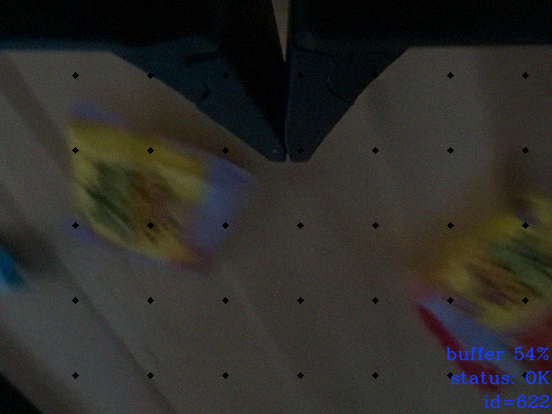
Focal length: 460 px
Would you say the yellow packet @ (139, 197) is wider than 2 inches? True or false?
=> True.
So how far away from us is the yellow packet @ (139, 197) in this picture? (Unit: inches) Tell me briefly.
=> Looking through the camera, the yellow packet @ (139, 197) is about 7.6 inches away.
